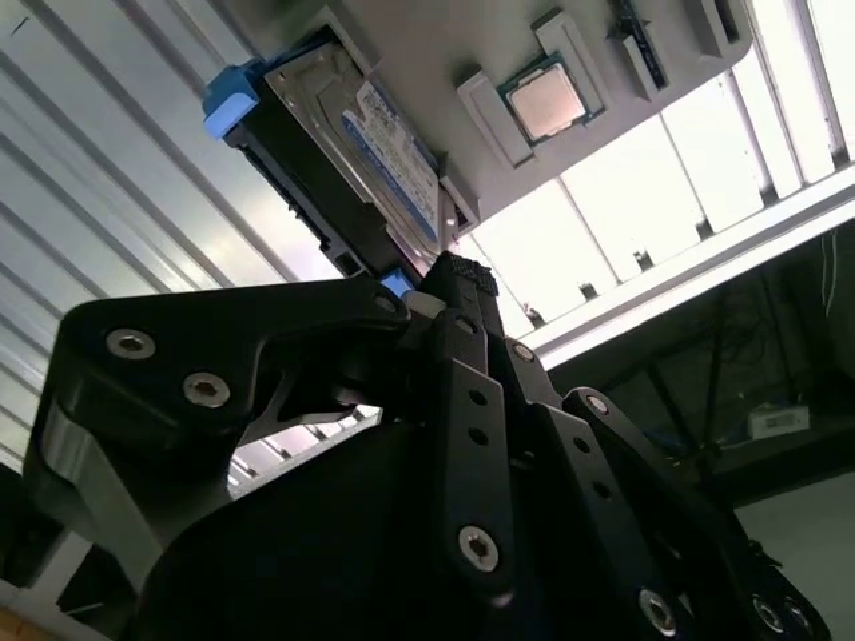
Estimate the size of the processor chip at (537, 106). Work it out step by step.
Real size ≈ 3.2 cm
Edges: (517, 118), (573, 87)
Size in the image = √((573 − 517)² + (118 − 87)²) = 64 px
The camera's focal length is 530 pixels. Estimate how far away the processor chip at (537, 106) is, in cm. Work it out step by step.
Distance from the camera = focal length × real size / size in the image = 530 × 3.2 / 64 = 26.5 cm
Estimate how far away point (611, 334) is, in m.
0.37
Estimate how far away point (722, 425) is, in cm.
146.0
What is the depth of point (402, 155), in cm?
23.3
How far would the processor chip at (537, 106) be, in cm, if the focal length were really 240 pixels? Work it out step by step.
Distance from the camera = focal length × real size / size in the image = 240 × 3.2 / 64 = 12.0 cm
